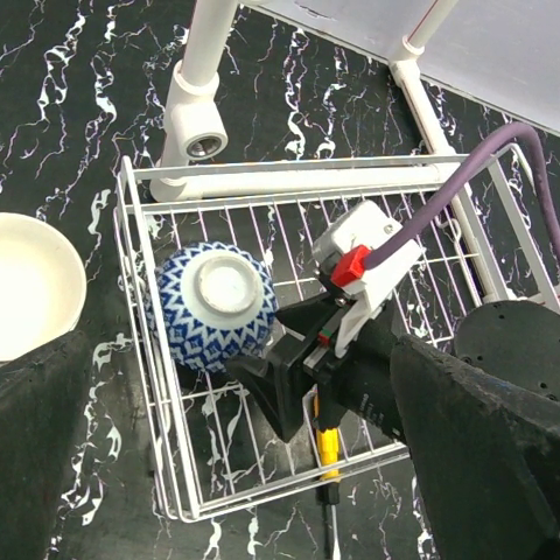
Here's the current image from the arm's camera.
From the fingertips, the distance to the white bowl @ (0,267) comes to 323 mm.
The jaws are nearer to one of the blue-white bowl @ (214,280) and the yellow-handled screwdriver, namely the blue-white bowl.
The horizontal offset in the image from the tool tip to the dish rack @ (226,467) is 16 mm to the left.
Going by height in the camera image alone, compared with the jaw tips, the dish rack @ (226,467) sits lower.
